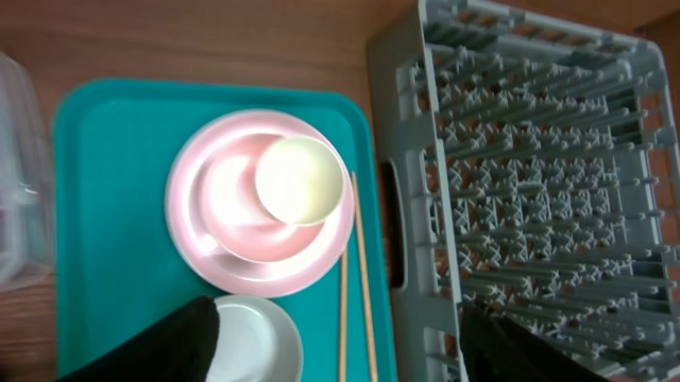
Give the two-axis move, ignoring depth, that centers the gripper on the bowl at (255, 340). In centimetres, please. Round it.
Answer:
To aim the arm at the bowl at (255, 340), jog it 8 cm left and 21 cm down.
How far away along the pointing direction is the bowl at (255, 340) from the gripper fingertips, in centimetres? Round it.
Answer:
Only counting the approach direction, the bowl at (255, 340) is forward of the fingertip plane by 17 cm.
